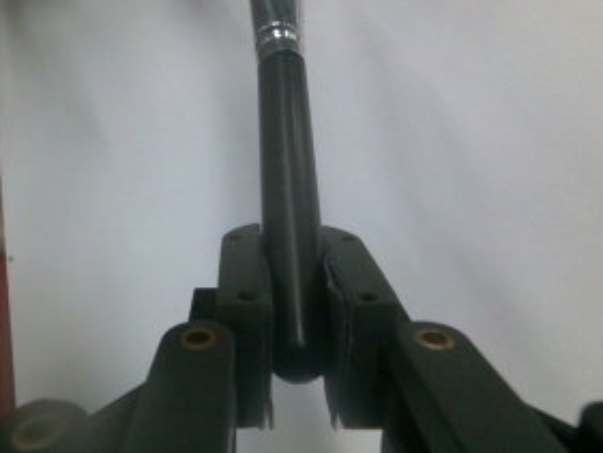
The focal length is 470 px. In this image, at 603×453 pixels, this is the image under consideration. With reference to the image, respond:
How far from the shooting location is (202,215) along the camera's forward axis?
190mm

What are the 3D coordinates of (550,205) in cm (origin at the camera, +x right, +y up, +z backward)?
(8.9, 0.8, -17.9)

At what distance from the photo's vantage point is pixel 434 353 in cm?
6.9

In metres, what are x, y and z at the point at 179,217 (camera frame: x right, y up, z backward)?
(-0.051, 0.004, -0.190)

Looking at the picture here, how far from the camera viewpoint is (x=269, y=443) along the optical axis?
5.83 inches

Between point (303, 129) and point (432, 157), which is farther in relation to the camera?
point (432, 157)

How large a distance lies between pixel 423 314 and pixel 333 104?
0.329ft

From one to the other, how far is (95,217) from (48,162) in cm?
4.5

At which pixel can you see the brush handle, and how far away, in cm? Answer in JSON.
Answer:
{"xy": [288, 181], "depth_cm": 10.1}

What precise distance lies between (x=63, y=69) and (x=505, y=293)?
0.237 meters

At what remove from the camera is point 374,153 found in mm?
197

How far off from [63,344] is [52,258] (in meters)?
0.039

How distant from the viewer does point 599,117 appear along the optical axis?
0.195m

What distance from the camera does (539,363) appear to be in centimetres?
15.4

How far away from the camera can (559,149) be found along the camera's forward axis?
190mm

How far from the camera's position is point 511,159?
0.621 ft

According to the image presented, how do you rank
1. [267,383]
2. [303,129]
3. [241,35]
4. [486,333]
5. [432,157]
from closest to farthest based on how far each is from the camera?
[267,383] < [303,129] < [486,333] < [432,157] < [241,35]

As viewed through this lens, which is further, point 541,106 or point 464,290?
point 541,106
